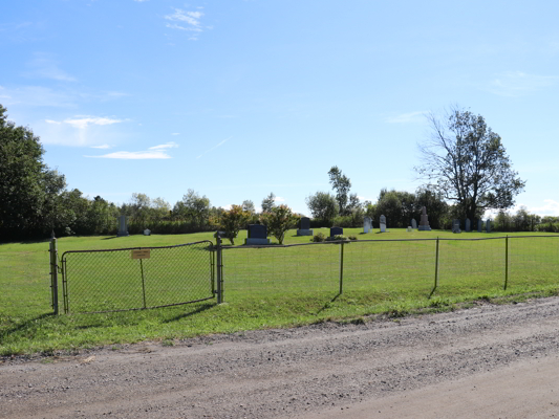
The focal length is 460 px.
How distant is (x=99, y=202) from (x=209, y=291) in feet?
139

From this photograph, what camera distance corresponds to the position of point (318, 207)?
62.4 metres

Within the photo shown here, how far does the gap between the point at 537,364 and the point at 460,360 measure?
3.01ft

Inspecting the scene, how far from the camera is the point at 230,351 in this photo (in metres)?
6.65

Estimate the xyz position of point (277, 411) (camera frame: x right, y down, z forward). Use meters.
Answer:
(-0.02, 1.94, 4.42)

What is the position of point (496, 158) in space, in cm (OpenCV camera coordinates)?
(2535, -593, 5301)

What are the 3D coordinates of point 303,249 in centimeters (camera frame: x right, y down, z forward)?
(118, 198, 2244)

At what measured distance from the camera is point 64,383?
537 cm

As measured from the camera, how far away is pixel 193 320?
8871 mm

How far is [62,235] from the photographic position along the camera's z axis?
148ft

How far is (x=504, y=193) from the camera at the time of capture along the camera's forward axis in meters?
52.5

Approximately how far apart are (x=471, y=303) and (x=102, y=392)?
8076 mm

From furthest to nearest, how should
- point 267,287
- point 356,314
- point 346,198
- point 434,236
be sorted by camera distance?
point 346,198 → point 434,236 → point 267,287 → point 356,314

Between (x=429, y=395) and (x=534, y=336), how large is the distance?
3329mm

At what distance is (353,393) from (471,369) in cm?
171

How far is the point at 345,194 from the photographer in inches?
2689

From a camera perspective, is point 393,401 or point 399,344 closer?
point 393,401

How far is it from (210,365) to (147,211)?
194 feet

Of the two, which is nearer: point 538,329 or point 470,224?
point 538,329

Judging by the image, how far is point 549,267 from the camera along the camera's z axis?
1595 cm

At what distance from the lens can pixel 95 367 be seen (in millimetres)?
6016

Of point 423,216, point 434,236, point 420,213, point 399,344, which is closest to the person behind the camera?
point 399,344

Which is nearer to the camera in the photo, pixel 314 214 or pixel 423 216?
pixel 423 216
